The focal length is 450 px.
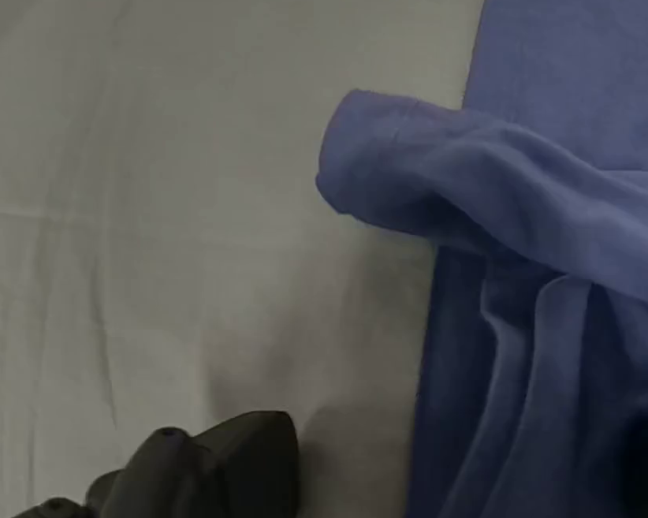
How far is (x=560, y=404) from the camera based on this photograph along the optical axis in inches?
3.72

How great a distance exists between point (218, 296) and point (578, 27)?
174 millimetres

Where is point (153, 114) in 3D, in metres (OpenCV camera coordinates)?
(-0.079, -0.060, 0.187)

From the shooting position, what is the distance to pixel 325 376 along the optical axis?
12.0 cm

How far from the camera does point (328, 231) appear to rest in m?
0.14

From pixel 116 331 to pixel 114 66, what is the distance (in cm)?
15.0

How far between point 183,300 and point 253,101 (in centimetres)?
8.2

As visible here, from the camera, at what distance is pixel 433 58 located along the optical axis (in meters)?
0.16

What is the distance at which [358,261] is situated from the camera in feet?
0.43

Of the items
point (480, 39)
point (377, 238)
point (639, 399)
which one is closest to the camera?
point (639, 399)

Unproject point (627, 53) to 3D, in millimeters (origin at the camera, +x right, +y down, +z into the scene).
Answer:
(116, -84, 136)

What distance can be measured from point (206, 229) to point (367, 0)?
129 mm

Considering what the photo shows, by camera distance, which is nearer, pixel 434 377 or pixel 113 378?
pixel 434 377

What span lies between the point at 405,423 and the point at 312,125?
0.10m

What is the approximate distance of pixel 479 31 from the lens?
16.0 centimetres

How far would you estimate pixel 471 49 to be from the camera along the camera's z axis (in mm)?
158

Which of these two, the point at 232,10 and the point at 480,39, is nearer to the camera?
the point at 480,39

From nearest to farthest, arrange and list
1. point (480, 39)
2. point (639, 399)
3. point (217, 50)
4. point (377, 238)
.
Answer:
1. point (639, 399)
2. point (377, 238)
3. point (480, 39)
4. point (217, 50)

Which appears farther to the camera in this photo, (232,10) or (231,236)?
(232,10)

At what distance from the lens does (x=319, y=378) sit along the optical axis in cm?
12.0

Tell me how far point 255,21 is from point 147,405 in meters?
0.17

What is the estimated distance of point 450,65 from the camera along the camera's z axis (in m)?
0.16

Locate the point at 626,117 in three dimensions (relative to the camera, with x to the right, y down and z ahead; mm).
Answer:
(102, -50, 123)
